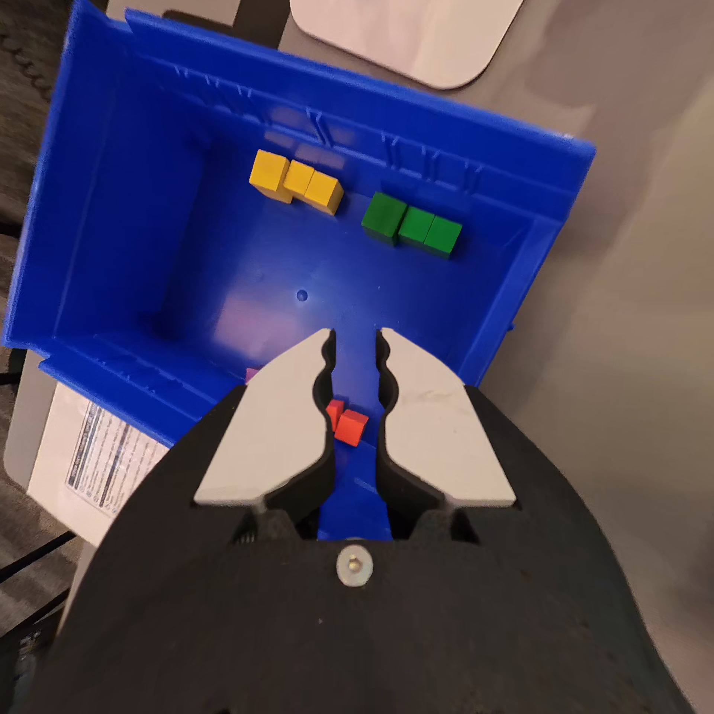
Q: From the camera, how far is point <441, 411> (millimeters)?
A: 84 millimeters.
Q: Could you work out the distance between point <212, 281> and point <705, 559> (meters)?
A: approx 0.43 meters
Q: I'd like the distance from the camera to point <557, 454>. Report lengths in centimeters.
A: 22 centimeters from the camera.
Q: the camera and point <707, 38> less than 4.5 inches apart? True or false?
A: False
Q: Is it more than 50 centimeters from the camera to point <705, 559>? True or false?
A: False
